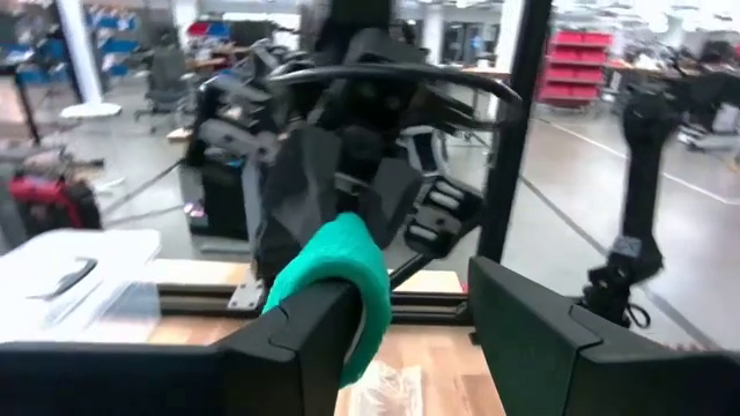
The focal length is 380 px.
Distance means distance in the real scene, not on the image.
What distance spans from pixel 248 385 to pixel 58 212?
299.4 centimetres

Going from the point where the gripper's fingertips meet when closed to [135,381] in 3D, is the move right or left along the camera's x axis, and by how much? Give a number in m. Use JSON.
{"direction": "left", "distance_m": 0.032}

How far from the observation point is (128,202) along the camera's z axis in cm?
301.7

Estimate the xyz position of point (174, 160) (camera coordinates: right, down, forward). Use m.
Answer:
(-2.174, -0.561, 4.082)

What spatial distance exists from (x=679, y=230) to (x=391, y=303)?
3.49 metres

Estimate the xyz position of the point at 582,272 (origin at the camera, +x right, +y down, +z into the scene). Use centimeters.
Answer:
(140.5, 40.8, 249.1)

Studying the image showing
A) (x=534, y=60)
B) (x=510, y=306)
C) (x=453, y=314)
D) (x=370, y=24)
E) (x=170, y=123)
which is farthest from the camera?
(x=170, y=123)

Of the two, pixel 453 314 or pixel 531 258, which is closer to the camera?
pixel 453 314

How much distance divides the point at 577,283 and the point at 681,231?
4.909 feet

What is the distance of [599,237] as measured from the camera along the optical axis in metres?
2.90

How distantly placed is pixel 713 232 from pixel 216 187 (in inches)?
154.11

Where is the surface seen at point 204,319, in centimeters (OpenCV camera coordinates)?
(-30.1, 19.4, 66.7)

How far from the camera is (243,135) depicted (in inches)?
8.33

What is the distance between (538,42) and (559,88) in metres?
5.68

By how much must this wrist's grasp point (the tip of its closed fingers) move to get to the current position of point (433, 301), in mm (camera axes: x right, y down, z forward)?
(107, 155, 617)

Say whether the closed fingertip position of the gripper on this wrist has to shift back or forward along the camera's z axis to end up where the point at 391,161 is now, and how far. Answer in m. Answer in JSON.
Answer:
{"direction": "forward", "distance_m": 0.114}

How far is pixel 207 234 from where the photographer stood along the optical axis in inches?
100.00

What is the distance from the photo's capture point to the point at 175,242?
2.47 m

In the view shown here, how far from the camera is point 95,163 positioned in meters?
3.79

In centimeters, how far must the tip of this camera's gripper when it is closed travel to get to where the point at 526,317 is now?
4.2

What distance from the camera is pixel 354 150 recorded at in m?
0.22

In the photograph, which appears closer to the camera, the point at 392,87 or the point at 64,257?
the point at 392,87

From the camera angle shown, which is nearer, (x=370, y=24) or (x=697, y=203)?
(x=370, y=24)

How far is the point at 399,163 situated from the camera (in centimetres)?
22.1

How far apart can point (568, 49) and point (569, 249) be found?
373.0cm

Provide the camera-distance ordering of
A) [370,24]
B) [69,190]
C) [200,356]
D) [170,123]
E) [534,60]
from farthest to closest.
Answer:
[170,123] → [69,190] → [534,60] → [370,24] → [200,356]

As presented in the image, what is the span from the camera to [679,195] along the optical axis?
151.10 inches
